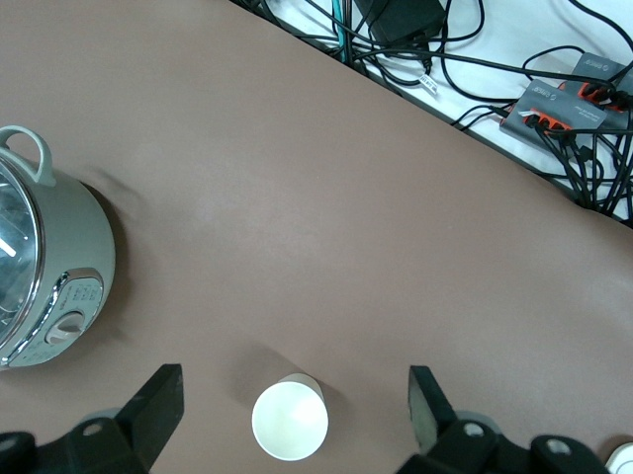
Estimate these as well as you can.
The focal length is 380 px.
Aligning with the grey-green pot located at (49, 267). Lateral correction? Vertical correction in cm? Left 25.1 centimetres; up 1.9 centimetres
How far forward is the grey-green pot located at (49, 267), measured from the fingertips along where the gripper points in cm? 20.6 centimetres
